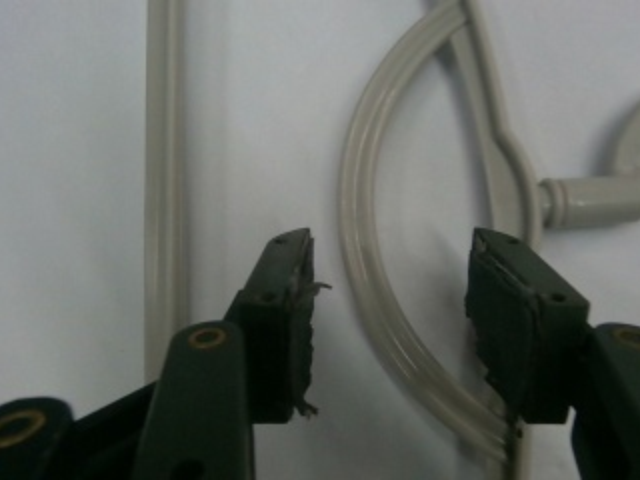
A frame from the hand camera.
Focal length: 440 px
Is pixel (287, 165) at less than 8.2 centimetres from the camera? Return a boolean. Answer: False
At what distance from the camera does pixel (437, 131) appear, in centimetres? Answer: 12.4 centimetres.
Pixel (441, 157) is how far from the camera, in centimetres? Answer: 12.3 centimetres.
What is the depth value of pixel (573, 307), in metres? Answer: 0.066 metres.
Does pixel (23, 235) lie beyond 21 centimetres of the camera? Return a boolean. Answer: False
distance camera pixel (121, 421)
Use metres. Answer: 0.066 metres.
